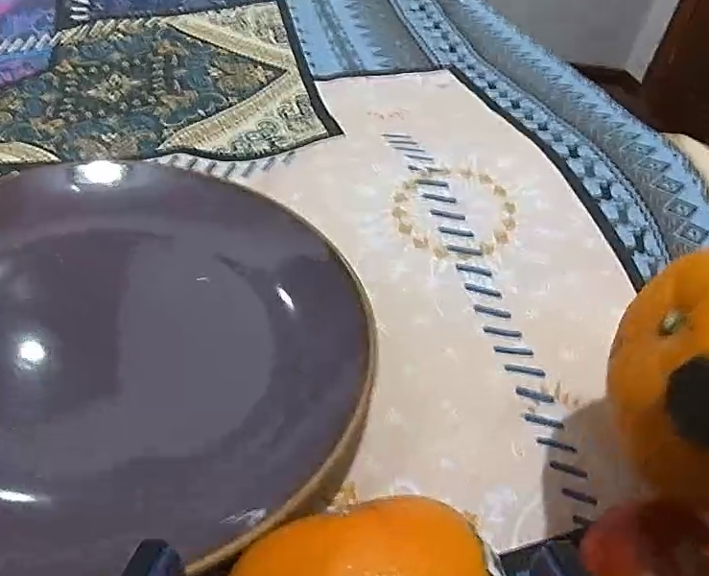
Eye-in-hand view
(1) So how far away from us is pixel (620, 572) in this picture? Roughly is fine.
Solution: 124 mm
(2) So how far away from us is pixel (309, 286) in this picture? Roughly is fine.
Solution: 217 mm
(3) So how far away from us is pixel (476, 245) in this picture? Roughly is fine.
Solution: 245 mm
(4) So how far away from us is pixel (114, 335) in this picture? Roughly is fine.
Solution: 190 mm
